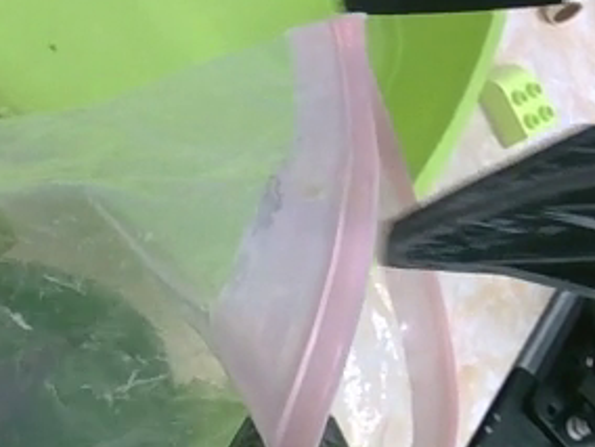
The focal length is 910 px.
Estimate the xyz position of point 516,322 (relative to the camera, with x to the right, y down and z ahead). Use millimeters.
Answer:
(131, 60, 542)

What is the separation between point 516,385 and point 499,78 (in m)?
0.192

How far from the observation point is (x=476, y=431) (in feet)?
1.643

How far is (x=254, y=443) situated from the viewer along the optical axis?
119 millimetres

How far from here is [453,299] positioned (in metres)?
0.518

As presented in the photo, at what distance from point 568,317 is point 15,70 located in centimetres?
35.2

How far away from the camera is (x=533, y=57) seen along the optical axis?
621 mm

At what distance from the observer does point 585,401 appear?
1.738 feet

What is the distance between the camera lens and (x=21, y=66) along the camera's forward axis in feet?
1.370

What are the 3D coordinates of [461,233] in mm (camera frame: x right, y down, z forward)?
(35, 3, 193)

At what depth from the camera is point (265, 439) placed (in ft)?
0.376

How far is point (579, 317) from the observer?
55.9cm

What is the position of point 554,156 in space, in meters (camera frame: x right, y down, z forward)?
(0.049, -0.012, 0.176)

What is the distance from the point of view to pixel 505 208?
18.4 cm
